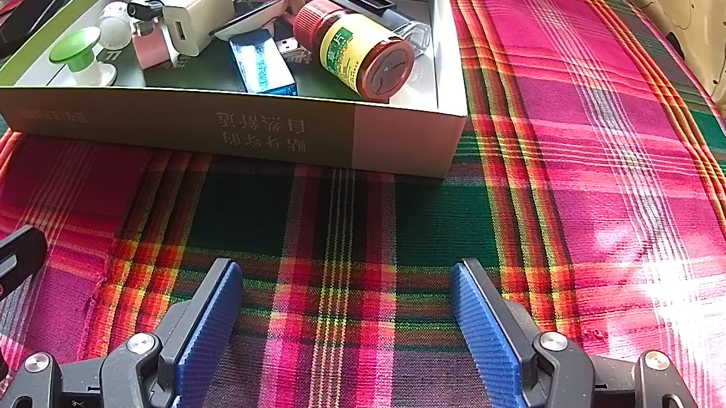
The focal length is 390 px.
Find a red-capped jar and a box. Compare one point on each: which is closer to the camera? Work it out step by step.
Red-capped jar: at (368, 58), depth ~ 15.0 cm
Box: at (409, 134), depth ~ 13.0 cm
Comparison: 13.0 < 15.0
Answer: box
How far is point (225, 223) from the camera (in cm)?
13.7
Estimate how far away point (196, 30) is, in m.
0.186
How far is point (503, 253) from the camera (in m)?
0.127
